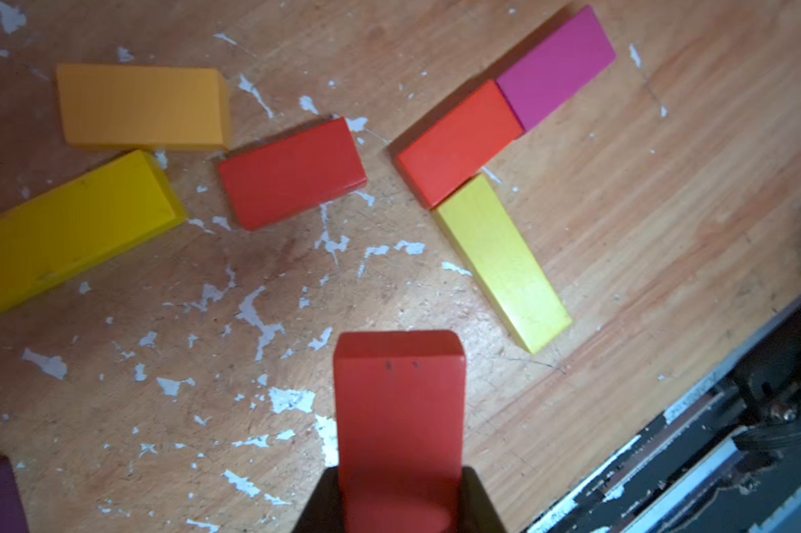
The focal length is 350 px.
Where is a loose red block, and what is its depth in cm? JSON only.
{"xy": [293, 172], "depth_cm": 15.4}
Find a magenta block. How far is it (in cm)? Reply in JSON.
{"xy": [553, 67], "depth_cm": 16.8}
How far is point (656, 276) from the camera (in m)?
0.205
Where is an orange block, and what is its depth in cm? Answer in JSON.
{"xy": [458, 141], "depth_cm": 16.5}
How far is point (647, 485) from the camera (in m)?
0.223
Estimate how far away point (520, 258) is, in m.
0.175
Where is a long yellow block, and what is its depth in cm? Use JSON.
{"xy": [503, 264], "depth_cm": 17.4}
